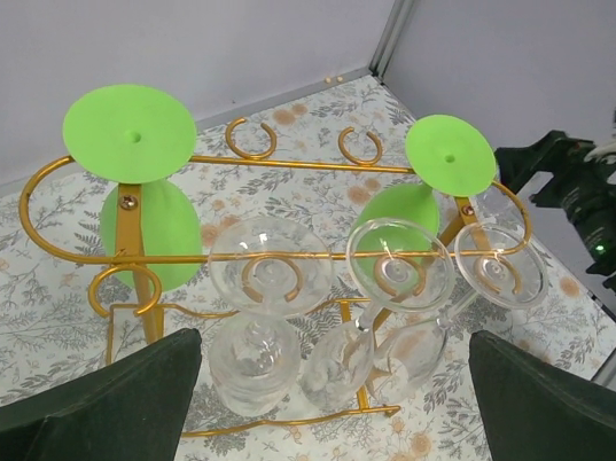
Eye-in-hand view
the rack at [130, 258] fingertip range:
14.2 cm
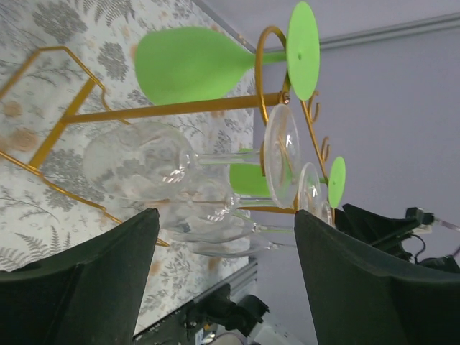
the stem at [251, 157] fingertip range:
5.4 cm
